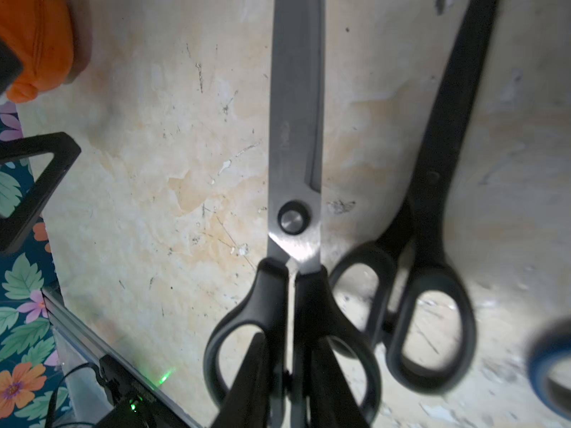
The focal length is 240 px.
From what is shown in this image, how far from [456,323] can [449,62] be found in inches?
4.01

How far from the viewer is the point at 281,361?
0.07 metres

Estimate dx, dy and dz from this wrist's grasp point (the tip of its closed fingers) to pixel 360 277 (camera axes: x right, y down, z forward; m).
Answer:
(0.042, -0.019, 0.032)

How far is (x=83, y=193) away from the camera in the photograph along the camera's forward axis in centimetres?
25.3

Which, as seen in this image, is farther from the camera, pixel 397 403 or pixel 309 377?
pixel 397 403

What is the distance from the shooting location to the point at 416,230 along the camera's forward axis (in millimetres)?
110

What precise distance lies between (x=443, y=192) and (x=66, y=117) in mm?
323

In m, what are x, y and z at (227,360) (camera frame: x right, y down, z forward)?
(-0.049, 0.114, 0.201)

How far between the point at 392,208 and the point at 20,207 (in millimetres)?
220

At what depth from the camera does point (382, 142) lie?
107 millimetres

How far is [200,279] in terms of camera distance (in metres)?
0.19

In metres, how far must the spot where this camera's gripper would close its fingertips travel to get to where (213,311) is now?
0.12

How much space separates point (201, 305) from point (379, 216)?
15.8cm

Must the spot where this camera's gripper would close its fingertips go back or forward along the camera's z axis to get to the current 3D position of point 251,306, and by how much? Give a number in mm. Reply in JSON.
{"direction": "back", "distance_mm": 19}

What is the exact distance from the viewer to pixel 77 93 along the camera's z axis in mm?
211

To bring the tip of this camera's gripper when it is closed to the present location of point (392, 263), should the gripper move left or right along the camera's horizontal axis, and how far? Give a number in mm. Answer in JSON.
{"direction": "right", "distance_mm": 53}

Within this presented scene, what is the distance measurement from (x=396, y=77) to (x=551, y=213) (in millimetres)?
72

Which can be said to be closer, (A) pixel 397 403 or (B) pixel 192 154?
(A) pixel 397 403

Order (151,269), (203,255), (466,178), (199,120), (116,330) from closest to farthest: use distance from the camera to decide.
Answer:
(466,178), (199,120), (203,255), (151,269), (116,330)

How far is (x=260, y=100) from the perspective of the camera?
12.9cm

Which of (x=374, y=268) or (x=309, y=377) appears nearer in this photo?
(x=309, y=377)

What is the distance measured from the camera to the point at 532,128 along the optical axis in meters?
0.09

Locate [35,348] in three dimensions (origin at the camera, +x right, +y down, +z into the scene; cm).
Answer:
(-48.8, 24.4, 45.2)

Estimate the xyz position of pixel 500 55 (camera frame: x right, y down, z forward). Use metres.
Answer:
(0.074, -0.051, 0.084)

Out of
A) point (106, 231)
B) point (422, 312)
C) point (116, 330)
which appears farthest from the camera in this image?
point (116, 330)

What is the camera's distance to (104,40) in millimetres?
176

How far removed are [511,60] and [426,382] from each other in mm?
133
